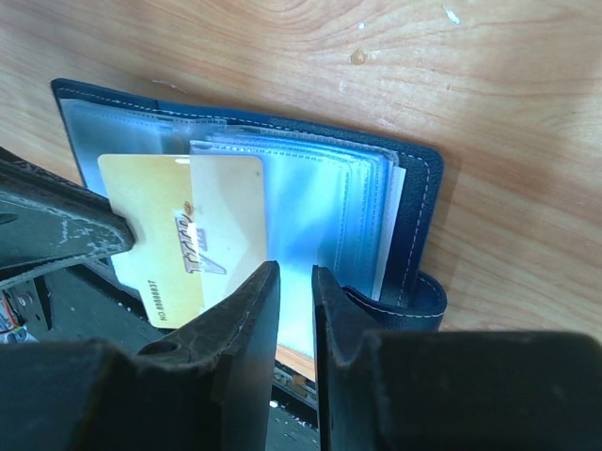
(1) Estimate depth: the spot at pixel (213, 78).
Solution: approx. 14.7 cm
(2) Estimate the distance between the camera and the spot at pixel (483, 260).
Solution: approx. 12.3 cm
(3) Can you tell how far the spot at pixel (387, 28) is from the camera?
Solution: approx. 10.9 cm
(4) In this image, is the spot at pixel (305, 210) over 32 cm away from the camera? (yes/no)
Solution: no
